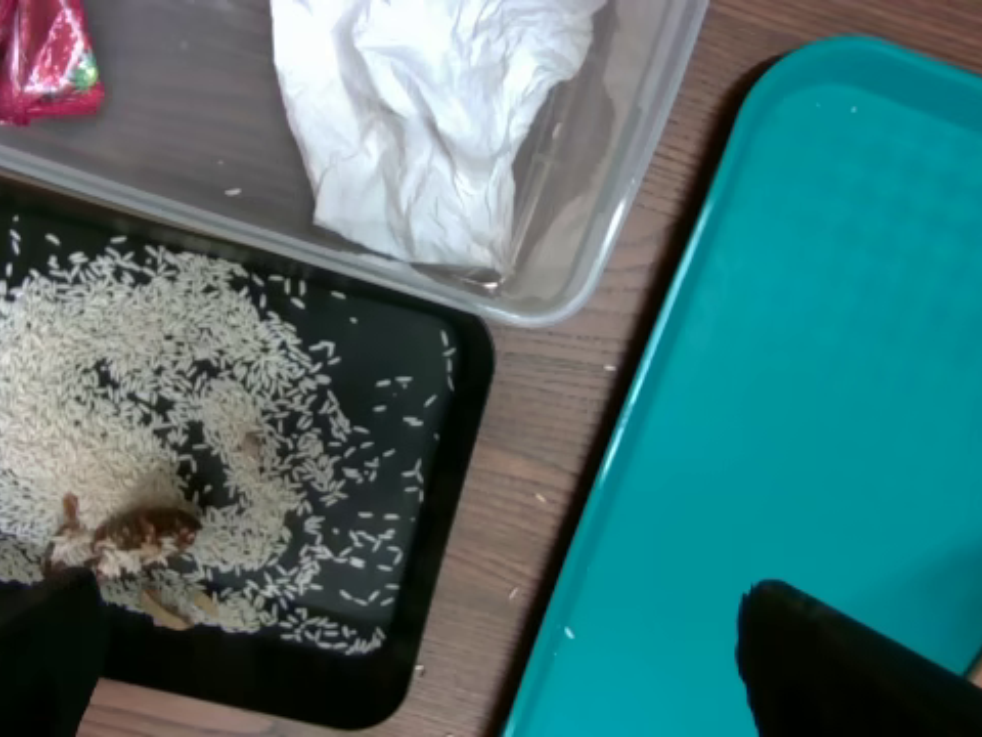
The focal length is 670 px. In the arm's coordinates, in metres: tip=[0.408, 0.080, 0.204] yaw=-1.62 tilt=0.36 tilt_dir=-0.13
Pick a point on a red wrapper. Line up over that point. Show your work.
Red wrapper: at (29, 72)
Spot straight below the gripper: (409, 402)
Gap right in the picture ~ -0.152 m
Gap up in the picture ~ 0.133 m
Picture right, in the arm's axes = (cos(yaw), sin(yaw)) = (cos(-1.62), sin(-1.62)) = (-0.049, -0.999)
Picture up, in the arm's axes = (-sin(yaw), cos(yaw)) = (0.999, -0.049)
Move = gap right * picture right + gap up * picture up = -0.152 * (-0.049, -0.999) + 0.133 * (0.999, -0.049) = (0.140, 0.145) m
Goal = tip + move = (0.408, 0.080) + (0.140, 0.145) = (0.548, 0.225) m
Distance to move = sqrt(0.140**2 + 0.145**2) = 0.202 m
Already lined up (within 0.02 m)? 0.202 >= 0.02, so no
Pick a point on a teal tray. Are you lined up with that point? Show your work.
Teal tray: at (843, 451)
Spot straight below the gripper: (409, 402)
Gap right in the picture ~ 0.204 m
Gap up in the picture ~ -0.022 m
Picture right, in the arm's axes = (cos(yaw), sin(yaw)) = (cos(-1.62), sin(-1.62)) = (-0.049, -0.999)
Picture up, in the arm's axes = (-sin(yaw), cos(yaw)) = (0.999, -0.049)
Move = gap right * picture right + gap up * picture up = 0.204 * (-0.049, -0.999) + (-0.022) * (0.999, -0.049) = (-0.032, -0.203) m
Goal = tip + move = (0.408, 0.080) + (-0.032, -0.203) = (0.376, -0.123) m
Distance to move = sqrt((-0.032)**2 + (-0.203)**2) = 0.206 m
Lined up (within 0.02 m)? 0.206 >= 0.02, so no
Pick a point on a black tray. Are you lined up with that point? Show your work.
Black tray: at (262, 674)
Spot straight below the gripper: (409, 402)
Gap right in the picture ~ -0.069 m
Gap up in the picture ~ -0.133 m
Picture right, in the arm's axes = (cos(yaw), sin(yaw)) = (cos(-1.62), sin(-1.62)) = (-0.049, -0.999)
Picture up, in the arm's axes = (-sin(yaw), cos(yaw)) = (0.999, -0.049)
Move = gap right * picture right + gap up * picture up = -0.069 * (-0.049, -0.999) + (-0.133) * (0.999, -0.049) = (-0.129, 0.075) m
Goal = tip + move = (0.408, 0.080) + (-0.129, 0.075) = (0.279, 0.155) m
Distance to move = sqrt((-0.129)**2 + 0.075**2) = 0.149 m
Lined up (within 0.02 m)? 0.149 >= 0.02, so no
